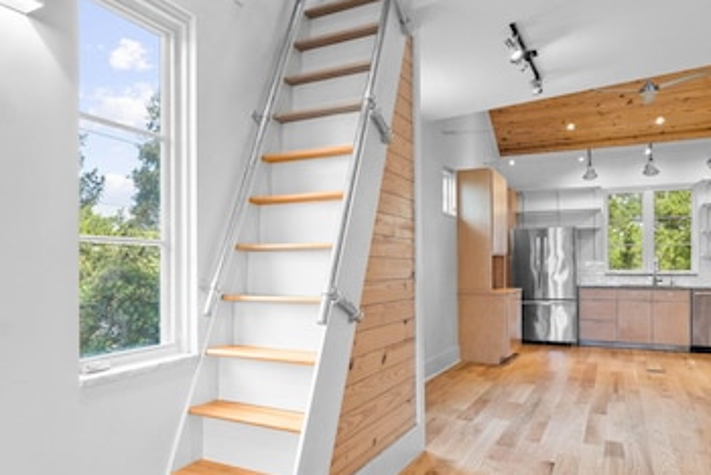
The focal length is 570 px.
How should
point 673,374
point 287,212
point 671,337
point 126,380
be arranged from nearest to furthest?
point 126,380
point 287,212
point 673,374
point 671,337

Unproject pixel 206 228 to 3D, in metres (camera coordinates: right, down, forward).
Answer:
(-0.71, -0.04, 2.64)

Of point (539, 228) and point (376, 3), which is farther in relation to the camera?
point (539, 228)

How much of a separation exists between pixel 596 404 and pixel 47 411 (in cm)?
456

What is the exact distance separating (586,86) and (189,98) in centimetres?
369

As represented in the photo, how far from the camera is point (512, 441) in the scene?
155 inches

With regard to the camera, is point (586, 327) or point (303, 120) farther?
point (586, 327)

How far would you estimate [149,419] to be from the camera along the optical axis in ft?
7.36

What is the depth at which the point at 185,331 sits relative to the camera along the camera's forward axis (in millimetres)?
2540

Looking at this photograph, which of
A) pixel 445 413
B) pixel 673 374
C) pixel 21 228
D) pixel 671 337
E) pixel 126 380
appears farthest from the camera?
pixel 671 337

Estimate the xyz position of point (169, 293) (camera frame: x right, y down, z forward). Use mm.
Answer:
(-862, 258, 2539)

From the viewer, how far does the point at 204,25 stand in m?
2.71

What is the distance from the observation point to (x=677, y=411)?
16.2 ft

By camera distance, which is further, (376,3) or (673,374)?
(673,374)

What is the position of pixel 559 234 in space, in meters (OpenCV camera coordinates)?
(2.88, -0.02, 8.72)

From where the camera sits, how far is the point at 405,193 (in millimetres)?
3469

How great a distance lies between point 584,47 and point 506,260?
4.61 m

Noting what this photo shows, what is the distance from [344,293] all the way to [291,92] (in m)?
1.44

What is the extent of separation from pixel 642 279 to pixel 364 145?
302 inches

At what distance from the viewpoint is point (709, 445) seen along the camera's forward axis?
399 centimetres

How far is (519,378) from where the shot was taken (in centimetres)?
618

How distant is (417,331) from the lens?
11.7 feet

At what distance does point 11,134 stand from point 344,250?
137 centimetres
